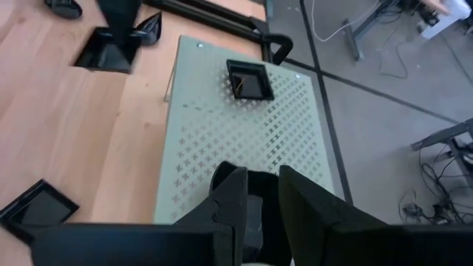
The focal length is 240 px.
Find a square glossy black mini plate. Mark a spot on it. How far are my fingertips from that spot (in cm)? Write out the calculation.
Where the fingertips would meet: at (260, 175), depth ≈ 10.9 cm
Square glossy black mini plate: at (247, 73), depth ≈ 34.4 cm
Forward = object depth - fingertip depth = 34.4 - 10.9 = 23.5 cm
Right of the fingertips ≈ 0.4 cm
Down from the fingertips ≈ -10.7 cm
Straight-line distance = √(forward² + right² + down²) = √(23.5² + 0.4² + (-10.7)²) = 25.8 cm
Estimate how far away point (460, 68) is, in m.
3.955
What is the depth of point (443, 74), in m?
3.526
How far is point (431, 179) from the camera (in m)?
2.202
